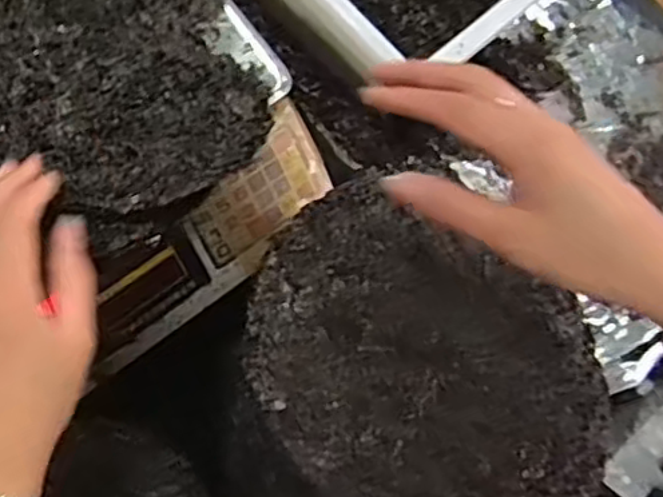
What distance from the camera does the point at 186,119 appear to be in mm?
480

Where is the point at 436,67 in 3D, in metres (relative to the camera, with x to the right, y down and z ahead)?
(0.052, -0.096, 0.411)

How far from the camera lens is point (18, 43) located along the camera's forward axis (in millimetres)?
463

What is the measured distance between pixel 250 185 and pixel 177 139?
141 mm

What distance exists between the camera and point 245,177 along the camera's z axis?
60.1 centimetres

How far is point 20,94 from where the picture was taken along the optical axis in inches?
17.91

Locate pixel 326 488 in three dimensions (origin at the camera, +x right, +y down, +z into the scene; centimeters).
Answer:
(-0.8, 13.1, 45.6)

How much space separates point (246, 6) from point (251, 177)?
0.199 meters

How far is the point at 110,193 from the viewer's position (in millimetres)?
444

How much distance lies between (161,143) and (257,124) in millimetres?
68

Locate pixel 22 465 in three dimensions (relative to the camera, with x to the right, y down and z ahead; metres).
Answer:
(-0.147, 0.103, 0.353)

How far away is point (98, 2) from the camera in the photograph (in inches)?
18.97

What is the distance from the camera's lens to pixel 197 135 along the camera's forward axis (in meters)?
0.479

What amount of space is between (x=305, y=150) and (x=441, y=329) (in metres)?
0.207

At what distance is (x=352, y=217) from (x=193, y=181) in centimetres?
10.1

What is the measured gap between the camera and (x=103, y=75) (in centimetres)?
47.5

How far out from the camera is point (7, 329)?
0.344 m
